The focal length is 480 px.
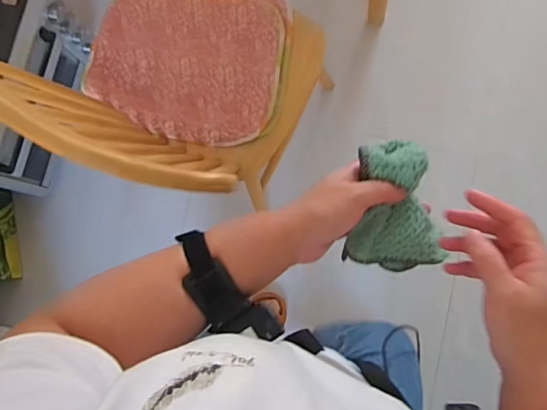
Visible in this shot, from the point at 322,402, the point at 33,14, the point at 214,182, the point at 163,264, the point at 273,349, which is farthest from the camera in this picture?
the point at 33,14

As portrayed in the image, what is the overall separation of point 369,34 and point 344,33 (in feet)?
0.30

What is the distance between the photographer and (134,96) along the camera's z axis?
1015 millimetres

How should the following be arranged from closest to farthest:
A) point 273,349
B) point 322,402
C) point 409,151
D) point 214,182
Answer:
point 322,402 < point 273,349 < point 409,151 < point 214,182

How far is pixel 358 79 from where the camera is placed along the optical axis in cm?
147.8

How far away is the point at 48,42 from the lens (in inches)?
46.71

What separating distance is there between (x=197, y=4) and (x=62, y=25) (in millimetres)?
438

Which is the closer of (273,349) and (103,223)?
(273,349)

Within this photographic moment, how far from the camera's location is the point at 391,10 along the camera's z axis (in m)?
1.39

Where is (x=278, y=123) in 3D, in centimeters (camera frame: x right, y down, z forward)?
(1.0, -17.3, 102.0)

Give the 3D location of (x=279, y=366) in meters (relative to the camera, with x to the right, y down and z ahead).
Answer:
(0.004, 0.102, 0.305)

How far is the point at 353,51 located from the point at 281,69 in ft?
1.82

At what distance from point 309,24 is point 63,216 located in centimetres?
96.0

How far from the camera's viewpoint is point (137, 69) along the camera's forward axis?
1023 mm

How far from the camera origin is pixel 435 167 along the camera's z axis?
1.59m

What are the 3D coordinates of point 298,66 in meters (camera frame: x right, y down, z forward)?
(0.053, -0.294, 1.022)

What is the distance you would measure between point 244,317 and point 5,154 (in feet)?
3.25

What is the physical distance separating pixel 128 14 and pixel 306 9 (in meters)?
0.63

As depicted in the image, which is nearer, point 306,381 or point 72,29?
point 306,381

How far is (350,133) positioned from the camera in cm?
151.6

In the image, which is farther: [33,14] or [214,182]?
[33,14]

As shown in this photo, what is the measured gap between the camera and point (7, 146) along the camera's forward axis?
1151 mm

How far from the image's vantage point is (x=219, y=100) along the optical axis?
3.358ft
